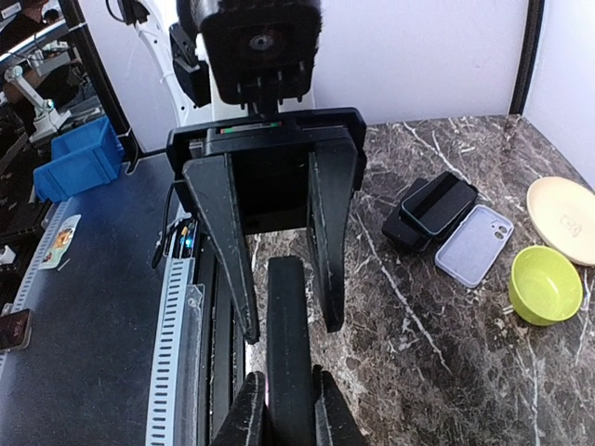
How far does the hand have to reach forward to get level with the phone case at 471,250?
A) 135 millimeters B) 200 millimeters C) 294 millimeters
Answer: C
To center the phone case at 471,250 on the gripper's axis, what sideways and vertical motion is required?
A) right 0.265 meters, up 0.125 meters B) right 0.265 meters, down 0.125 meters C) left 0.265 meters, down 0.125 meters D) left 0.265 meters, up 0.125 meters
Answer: B
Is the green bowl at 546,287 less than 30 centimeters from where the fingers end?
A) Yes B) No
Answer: B
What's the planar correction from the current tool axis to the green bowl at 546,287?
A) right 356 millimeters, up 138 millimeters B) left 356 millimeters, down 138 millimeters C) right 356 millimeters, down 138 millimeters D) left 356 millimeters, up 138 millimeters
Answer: C
